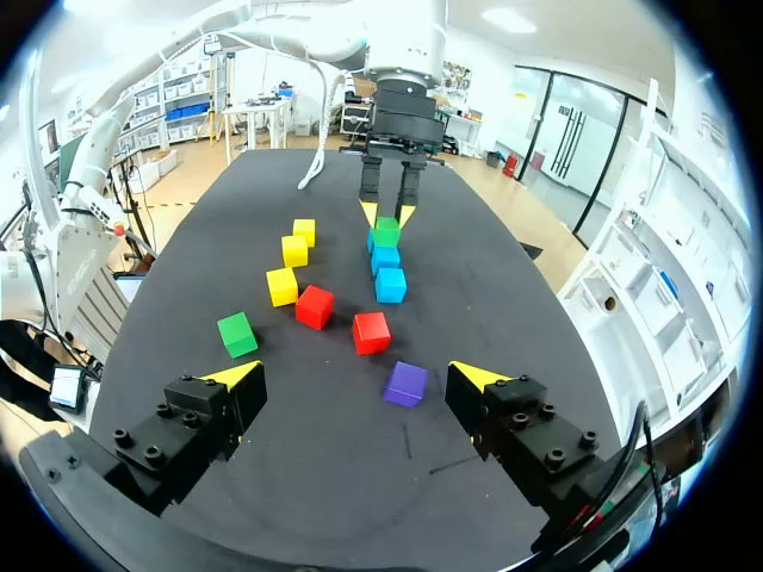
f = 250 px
Against the purple cube located at (407, 381), is the yellow cube located at (281, 280) positioned right or left in this shot?
A) right
B) left
B
Is the red cube located at (372, 336) slimmer than 5 cm?
A) No
B) Yes
B
Looking at the picture, would you say the green cube located at (236, 334) is left or right of the purple cube located at (407, 381)?
A) left
B) right
A
For the yellow cube located at (281, 280) to reach the purple cube located at (407, 381), which vertical direction in the image does it need to move?
A) up
B) down
B
Which side of the red cube located at (372, 336) is the green cube located at (236, 334) on in the image, left or right?
A) left
B) right
A
